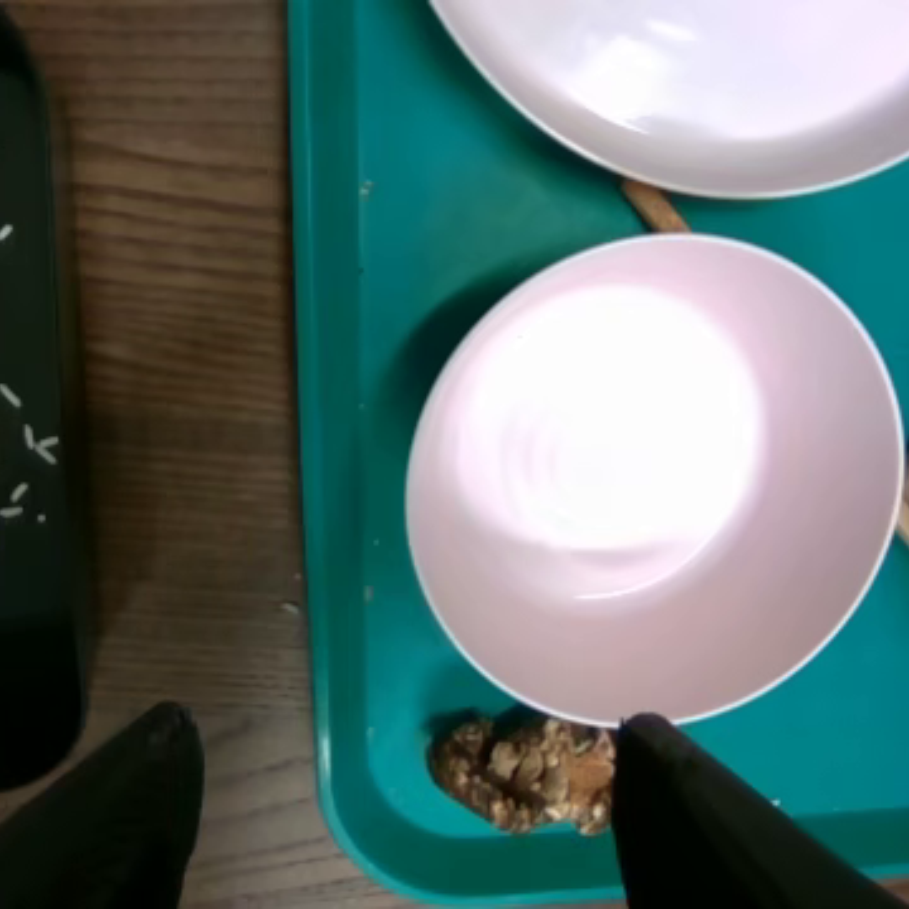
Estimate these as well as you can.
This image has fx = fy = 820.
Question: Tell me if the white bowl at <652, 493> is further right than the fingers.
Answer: Yes.

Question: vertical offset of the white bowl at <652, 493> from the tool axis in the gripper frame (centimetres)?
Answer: Down 3.6 cm.

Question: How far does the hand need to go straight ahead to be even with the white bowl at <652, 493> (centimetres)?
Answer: Roughly 12.8 cm.

